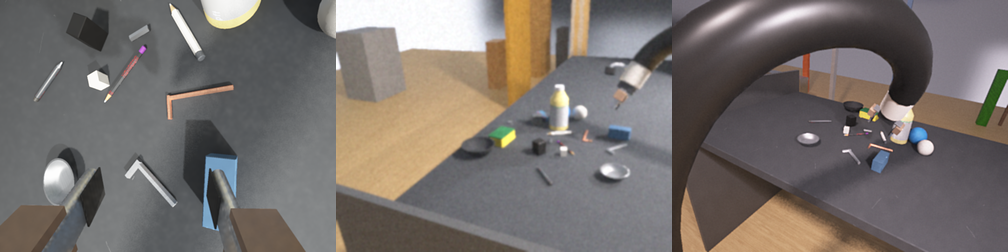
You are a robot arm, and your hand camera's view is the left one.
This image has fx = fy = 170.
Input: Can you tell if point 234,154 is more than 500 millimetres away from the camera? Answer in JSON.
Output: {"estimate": false}
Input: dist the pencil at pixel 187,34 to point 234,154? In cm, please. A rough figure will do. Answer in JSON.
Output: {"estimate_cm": 16}
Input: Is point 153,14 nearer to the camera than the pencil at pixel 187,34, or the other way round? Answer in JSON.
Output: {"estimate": "pencil at pixel 187,34"}
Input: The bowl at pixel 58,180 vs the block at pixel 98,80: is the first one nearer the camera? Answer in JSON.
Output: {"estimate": false}
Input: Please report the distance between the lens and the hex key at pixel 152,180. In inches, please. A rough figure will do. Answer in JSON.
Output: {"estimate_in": 9}
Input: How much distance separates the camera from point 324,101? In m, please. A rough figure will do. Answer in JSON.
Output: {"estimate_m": 0.16}
